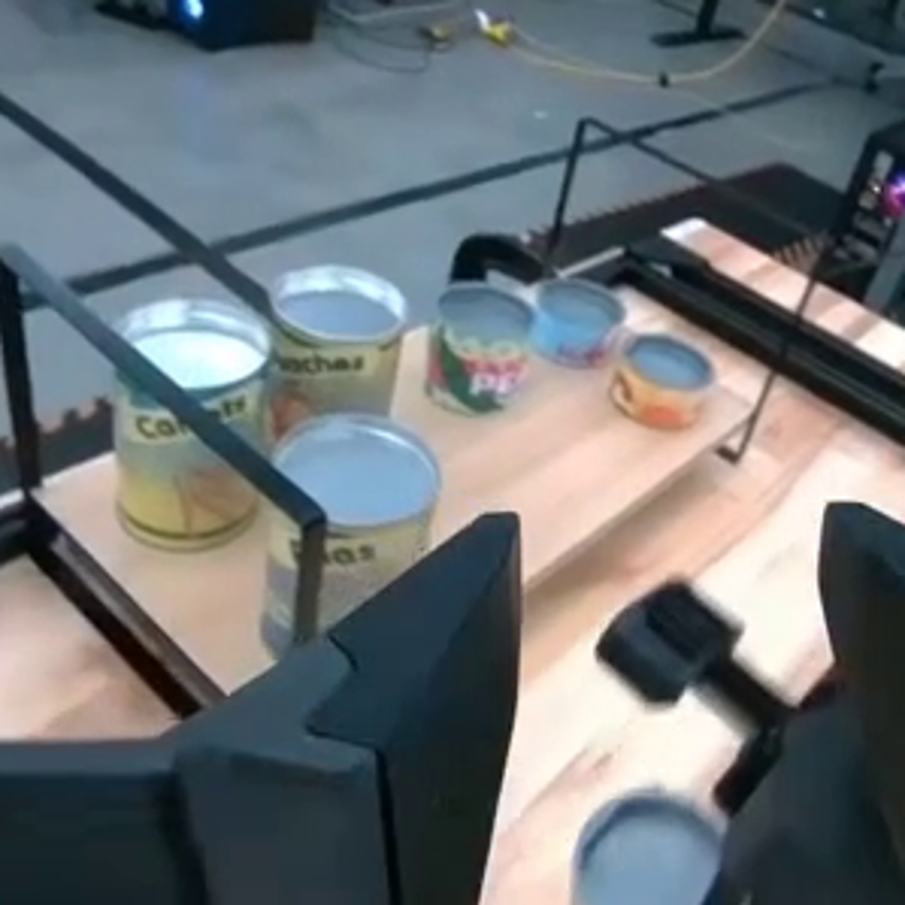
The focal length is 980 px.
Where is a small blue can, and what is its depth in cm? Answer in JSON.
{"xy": [579, 310], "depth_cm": 69.0}
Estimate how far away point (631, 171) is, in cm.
339.5
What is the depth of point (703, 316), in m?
0.858
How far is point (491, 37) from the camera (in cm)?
429.2
